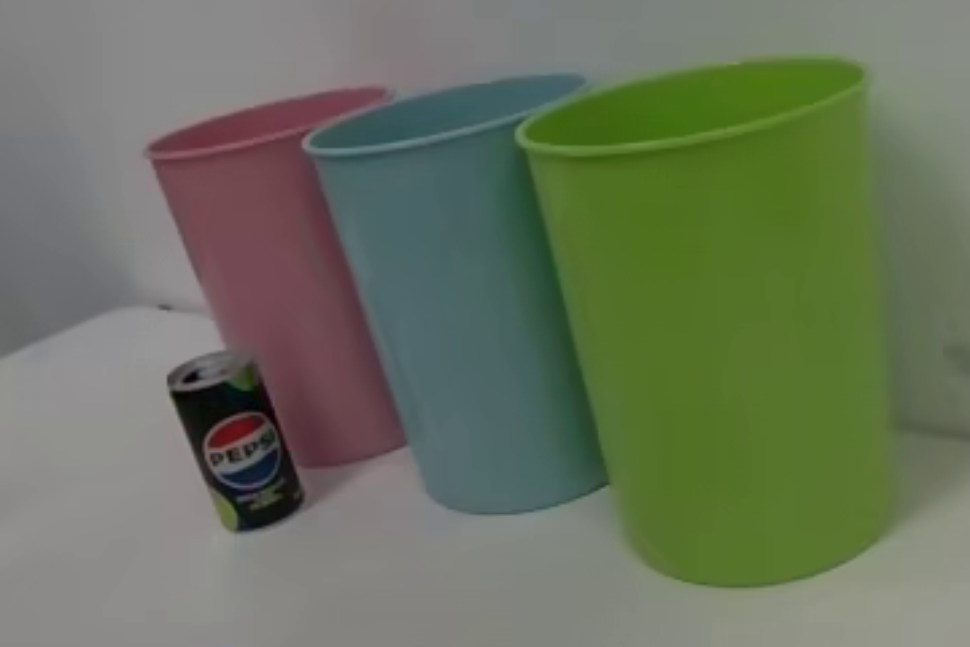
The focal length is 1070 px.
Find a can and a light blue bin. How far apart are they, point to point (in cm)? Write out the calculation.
Can: at (230, 421), depth ≈ 63.3 cm
Light blue bin: at (440, 230), depth ≈ 53.7 cm
Offset in the image plane ≈ 17.6 cm
Depth offset = 63.3 - 53.7 = 9.6 cm
Total distance = √(offset in the image plane² + depth offset²) = √(17.6² + 9.6²) = 20.0 cm
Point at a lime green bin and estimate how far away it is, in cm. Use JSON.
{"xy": [720, 276], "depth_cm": 44.4}
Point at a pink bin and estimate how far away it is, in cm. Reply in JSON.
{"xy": [257, 230], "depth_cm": 65.2}
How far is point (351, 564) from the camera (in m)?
0.600
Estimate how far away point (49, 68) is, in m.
1.038
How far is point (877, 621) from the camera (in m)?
0.475
